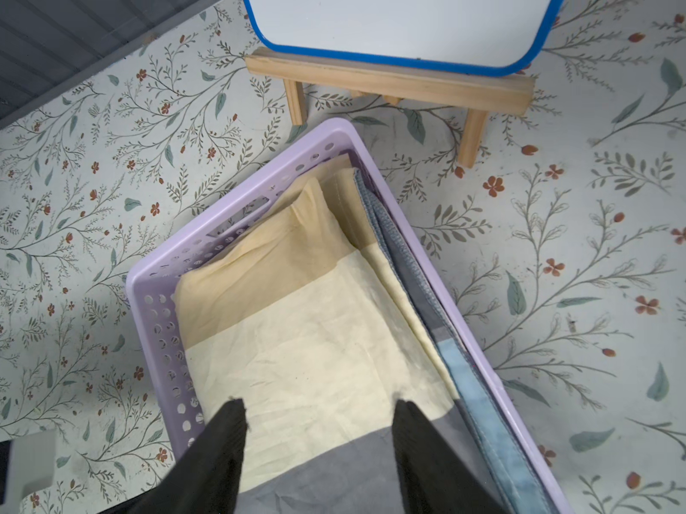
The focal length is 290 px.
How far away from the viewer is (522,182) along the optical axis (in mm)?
265

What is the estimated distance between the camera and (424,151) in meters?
0.29

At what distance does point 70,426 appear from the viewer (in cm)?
37.8

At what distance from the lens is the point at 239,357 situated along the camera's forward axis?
232 millimetres

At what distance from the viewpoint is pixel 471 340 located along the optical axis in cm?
18.9

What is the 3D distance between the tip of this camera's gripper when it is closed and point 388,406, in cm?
12.2

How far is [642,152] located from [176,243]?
1.299 feet

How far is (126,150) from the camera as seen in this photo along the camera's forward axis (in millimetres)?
398

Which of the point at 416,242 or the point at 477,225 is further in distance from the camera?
the point at 477,225

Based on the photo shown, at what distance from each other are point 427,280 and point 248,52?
13.81 inches

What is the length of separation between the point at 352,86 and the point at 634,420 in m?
0.32

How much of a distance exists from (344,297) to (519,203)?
0.18 metres

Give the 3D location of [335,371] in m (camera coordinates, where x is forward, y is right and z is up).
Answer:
(0.210, -0.006, -0.077)

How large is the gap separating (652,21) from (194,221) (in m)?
0.41

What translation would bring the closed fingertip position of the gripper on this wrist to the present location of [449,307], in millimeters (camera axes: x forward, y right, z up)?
(99, 75, 19)

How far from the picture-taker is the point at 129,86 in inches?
16.10

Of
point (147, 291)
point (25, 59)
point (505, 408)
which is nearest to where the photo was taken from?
point (505, 408)

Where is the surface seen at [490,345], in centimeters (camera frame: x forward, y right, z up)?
(26.1, 12.6, -7.1)

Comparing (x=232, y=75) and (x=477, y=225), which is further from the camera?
(x=232, y=75)

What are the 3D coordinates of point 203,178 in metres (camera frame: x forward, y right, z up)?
(0.357, -0.180, 0.094)

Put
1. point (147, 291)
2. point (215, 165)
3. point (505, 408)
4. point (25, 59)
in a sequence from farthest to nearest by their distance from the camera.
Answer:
point (25, 59), point (215, 165), point (147, 291), point (505, 408)

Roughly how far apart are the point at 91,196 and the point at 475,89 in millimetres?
513

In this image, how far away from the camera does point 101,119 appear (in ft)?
1.37

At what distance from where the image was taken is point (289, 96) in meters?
0.29

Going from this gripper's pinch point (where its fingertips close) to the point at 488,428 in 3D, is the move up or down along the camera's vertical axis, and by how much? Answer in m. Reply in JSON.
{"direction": "down", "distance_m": 0.045}

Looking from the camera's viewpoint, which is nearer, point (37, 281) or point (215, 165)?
point (215, 165)

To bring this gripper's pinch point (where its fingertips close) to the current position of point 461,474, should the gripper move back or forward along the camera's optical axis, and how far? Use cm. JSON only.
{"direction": "back", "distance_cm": 2.9}
